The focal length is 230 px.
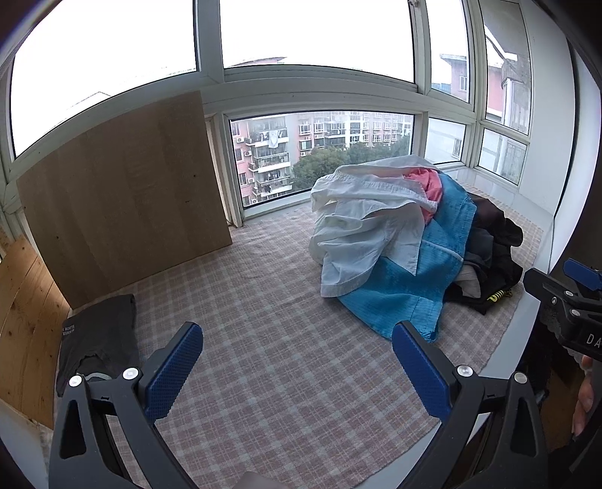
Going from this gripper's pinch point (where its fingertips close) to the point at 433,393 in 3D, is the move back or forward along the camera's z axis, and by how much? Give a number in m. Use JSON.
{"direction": "back", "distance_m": 0.067}

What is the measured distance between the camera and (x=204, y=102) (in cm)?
42.3

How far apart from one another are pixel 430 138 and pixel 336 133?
2.171 feet

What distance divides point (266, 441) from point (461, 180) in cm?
139.5

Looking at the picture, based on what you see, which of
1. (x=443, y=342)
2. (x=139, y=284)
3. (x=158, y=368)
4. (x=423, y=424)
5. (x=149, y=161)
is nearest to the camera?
(x=158, y=368)

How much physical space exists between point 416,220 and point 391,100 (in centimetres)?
55.6

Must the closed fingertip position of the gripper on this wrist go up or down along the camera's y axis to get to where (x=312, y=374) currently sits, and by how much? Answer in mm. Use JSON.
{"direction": "down", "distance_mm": 142}

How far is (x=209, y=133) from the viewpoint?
50.1 centimetres

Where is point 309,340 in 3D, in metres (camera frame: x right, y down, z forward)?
(0.019, 0.140, 0.359)

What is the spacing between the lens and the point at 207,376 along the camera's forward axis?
1.009ft

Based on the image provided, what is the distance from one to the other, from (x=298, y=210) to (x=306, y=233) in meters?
0.130

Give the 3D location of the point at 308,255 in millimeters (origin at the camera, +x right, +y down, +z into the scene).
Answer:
(24, 4, 535)

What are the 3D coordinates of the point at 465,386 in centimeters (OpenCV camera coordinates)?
(5.7, 4.5, 5.4)

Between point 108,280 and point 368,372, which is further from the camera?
point 108,280

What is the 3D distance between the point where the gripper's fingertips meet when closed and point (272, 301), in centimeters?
30.8

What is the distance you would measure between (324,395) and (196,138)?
1.803 ft

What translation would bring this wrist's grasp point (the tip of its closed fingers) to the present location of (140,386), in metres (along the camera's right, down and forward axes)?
(-0.054, 0.011, -0.074)

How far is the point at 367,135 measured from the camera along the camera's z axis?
2.644 feet

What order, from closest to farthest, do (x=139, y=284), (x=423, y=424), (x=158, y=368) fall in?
1. (x=158, y=368)
2. (x=423, y=424)
3. (x=139, y=284)

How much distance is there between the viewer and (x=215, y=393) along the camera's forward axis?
0.285 meters

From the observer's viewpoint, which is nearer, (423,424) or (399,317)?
(423,424)

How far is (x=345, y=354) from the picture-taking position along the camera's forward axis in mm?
334

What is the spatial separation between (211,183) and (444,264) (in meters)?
0.533

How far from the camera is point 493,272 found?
377mm

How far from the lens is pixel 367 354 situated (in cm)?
32.9

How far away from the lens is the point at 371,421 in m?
0.243

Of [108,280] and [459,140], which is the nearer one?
[108,280]
